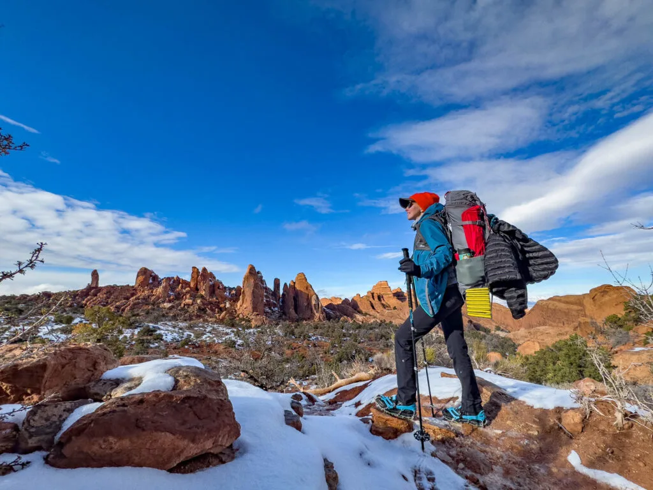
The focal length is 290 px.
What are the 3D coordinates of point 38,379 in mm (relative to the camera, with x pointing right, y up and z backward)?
(-2209, -1030, -2225)

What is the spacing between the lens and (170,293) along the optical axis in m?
46.3

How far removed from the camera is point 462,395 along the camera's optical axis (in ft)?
11.0

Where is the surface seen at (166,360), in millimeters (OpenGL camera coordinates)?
(-1601, -1149, -2895)

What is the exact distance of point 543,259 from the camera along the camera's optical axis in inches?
113

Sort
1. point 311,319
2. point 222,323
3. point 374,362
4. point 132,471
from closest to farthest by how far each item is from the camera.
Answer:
point 132,471 → point 374,362 → point 222,323 → point 311,319

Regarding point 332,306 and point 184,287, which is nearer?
point 184,287

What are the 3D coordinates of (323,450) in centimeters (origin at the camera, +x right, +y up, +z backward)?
(-2, -178, -252)

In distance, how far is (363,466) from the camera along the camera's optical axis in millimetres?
2559

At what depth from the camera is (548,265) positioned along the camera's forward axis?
2.84 meters

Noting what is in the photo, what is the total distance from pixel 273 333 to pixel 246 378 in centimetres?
2276

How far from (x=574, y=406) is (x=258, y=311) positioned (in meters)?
44.0

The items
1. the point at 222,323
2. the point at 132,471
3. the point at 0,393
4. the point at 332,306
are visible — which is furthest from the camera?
the point at 332,306

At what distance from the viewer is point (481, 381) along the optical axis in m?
4.32

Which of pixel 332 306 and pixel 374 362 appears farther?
pixel 332 306

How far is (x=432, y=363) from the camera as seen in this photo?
7652 millimetres

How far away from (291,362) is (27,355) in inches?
571

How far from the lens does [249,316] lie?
43.1 meters

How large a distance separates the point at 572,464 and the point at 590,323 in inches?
1107

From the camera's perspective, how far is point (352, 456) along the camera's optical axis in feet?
8.62

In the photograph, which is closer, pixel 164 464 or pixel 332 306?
pixel 164 464

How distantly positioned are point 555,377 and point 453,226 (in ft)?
30.0

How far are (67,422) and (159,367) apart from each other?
2.59 ft
